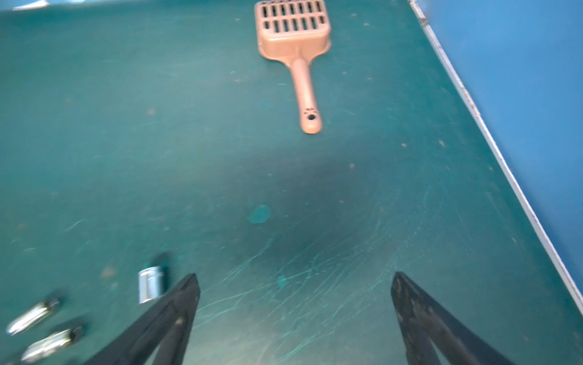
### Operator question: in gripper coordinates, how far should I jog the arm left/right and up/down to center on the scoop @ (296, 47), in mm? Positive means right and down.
(5, -107)

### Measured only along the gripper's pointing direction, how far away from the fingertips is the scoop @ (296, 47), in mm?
215

